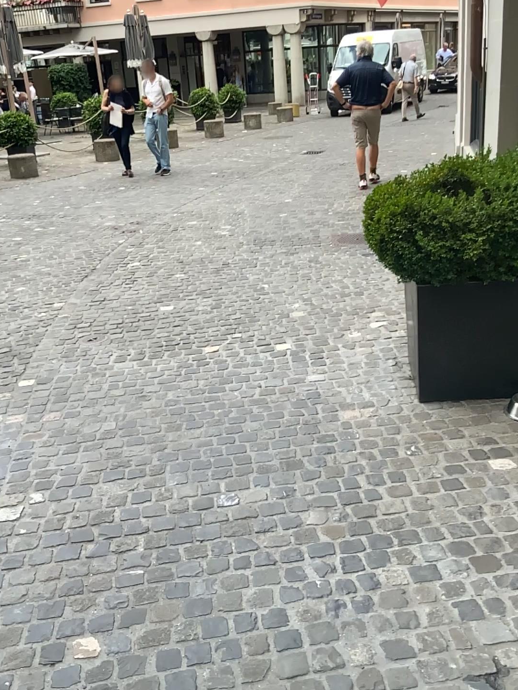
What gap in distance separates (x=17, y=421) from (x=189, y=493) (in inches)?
52.7

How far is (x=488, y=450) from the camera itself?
10.5ft

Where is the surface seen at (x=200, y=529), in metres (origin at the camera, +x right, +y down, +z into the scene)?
(-0.22, 0.69, 2.85)

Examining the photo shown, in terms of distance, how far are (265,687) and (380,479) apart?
117 cm

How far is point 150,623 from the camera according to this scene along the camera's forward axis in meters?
2.37

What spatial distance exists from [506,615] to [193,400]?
7.00 feet

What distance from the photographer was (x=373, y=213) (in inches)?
140

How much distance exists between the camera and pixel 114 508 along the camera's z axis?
10.0 ft

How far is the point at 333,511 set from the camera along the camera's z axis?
2878 mm

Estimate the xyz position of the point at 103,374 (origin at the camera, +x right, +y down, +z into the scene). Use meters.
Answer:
(-0.91, 0.18, 4.52)

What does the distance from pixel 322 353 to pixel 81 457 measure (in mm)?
1573

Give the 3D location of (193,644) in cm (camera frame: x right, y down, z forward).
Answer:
(-19, 89, 226)

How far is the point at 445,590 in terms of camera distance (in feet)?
7.81

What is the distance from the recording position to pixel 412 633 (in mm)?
2212

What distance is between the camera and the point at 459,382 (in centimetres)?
366

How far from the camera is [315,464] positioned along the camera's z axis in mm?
3227

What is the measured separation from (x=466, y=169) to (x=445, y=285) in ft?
1.82
